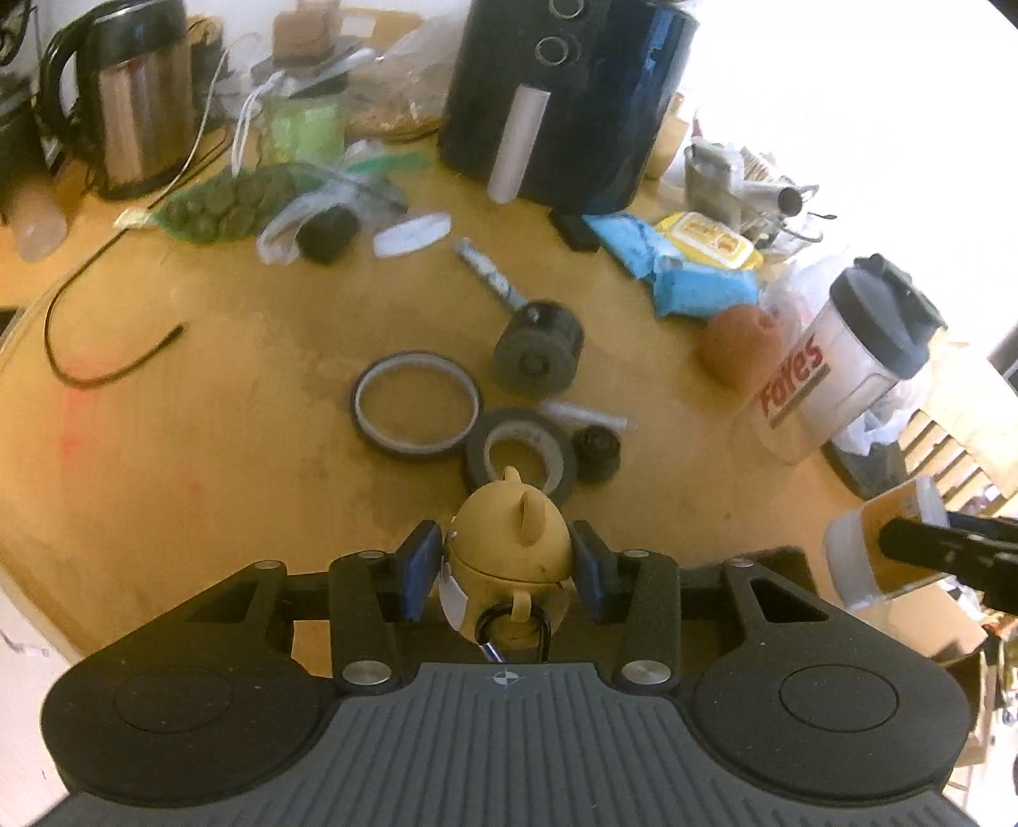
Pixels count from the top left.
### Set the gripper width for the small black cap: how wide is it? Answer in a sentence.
In reality, the small black cap is 31 millimetres wide.

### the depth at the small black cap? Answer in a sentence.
The distance between the lens and the small black cap is 308 millimetres.

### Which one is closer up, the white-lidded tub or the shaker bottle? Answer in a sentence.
From the camera's viewpoint, the closer of the white-lidded tub and the shaker bottle is the white-lidded tub.

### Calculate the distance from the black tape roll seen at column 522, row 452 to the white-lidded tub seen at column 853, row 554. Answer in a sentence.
The actual distance between the black tape roll and the white-lidded tub is close to 214 millimetres.

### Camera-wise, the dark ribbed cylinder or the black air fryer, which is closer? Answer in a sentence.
Between the dark ribbed cylinder and the black air fryer, the lens is nearest to the dark ribbed cylinder.

